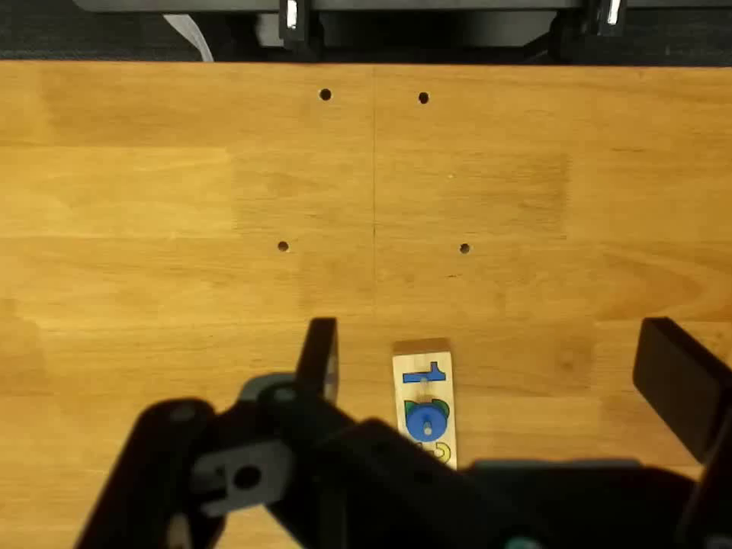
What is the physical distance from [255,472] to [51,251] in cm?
47.8

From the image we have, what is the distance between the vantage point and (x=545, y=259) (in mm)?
489

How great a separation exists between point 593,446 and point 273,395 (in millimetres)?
502

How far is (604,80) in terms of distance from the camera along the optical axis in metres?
0.451

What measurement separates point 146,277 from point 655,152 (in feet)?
1.495

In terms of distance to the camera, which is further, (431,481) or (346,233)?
(346,233)

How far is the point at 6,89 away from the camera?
47.9 cm

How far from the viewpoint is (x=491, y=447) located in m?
0.537

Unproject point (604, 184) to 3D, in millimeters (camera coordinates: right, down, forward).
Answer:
(204, -77, 471)

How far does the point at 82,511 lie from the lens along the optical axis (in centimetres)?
57.8

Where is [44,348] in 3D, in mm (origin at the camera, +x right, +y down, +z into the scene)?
(-299, 69, 535)

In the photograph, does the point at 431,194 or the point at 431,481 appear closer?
the point at 431,481

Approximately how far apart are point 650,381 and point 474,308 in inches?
13.87

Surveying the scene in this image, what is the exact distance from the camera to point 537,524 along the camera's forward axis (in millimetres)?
71

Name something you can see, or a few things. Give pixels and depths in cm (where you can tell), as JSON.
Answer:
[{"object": "ring", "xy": [427, 422]}, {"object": "strip", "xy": [441, 395], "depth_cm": 51.6}]

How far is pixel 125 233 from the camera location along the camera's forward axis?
504mm

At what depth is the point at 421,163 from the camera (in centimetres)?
47.5

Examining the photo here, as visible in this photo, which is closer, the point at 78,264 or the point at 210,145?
the point at 210,145
